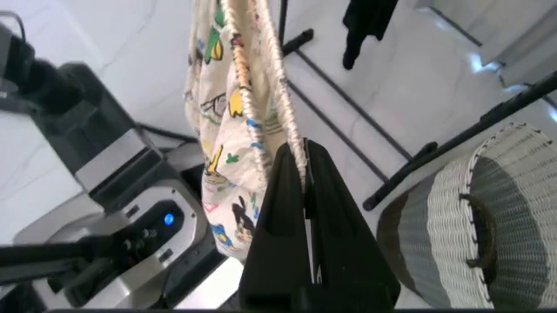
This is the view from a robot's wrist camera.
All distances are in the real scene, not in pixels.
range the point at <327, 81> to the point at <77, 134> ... 942 mm
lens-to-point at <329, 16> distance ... 1342 mm
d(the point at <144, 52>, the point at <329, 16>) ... 860 mm
